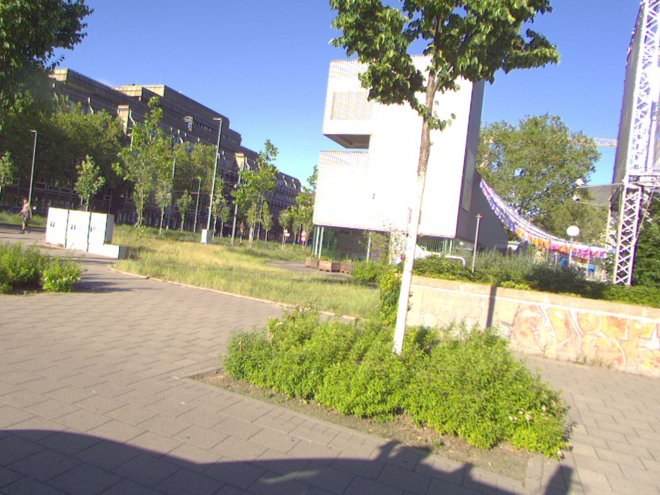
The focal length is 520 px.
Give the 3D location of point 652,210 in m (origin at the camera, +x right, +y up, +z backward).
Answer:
(8.73, 0.97, -15.50)

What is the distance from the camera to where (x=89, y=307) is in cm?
731

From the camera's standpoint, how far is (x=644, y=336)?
7.98 metres

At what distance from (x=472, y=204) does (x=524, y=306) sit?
2966 cm

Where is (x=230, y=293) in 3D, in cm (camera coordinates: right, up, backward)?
(-210, -93, -1074)

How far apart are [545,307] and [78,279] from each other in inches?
291

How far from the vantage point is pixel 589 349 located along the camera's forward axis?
8.20 meters

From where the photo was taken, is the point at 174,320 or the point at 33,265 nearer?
the point at 174,320

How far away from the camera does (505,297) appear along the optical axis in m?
8.64

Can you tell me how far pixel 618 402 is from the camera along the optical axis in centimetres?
610

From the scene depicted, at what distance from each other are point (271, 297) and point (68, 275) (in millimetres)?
4007

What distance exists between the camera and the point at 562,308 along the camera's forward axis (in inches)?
329

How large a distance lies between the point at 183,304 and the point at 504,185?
7007 cm

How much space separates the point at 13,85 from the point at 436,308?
804 centimetres

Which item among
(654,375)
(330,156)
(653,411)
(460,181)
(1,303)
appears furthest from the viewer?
(330,156)

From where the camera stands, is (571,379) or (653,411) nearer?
(653,411)

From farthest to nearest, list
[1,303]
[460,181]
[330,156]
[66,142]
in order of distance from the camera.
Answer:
[66,142], [330,156], [460,181], [1,303]

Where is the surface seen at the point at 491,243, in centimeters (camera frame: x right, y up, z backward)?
(1448, 39, -4962)

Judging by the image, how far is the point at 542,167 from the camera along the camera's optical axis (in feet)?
222

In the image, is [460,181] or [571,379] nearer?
[571,379]

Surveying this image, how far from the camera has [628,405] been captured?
6.09 meters

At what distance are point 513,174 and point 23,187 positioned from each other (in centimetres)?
6957

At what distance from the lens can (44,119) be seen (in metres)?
8.56
